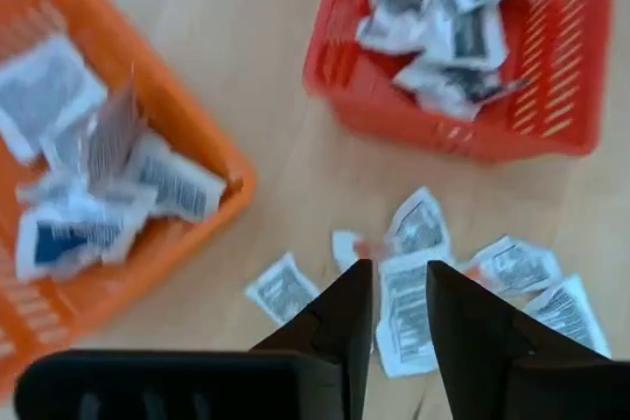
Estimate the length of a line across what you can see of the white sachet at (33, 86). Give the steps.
True size ≈ 4.2 cm
Endpoints: (12, 59), (64, 127)
Apparent size = √((64 − 12)² + (127 − 59)²) = 86 px
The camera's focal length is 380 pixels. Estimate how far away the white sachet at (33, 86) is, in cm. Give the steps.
Distance from the camera = focal length × true size / apparent size = 380 × 4.2 / 86 = 18.6 cm
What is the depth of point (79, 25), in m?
0.186
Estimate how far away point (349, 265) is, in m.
0.179
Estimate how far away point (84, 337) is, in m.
0.165
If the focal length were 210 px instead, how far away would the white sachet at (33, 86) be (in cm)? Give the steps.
Distance from the camera = focal length × true size / apparent size = 210 × 4.2 / 86 = 10.3 cm
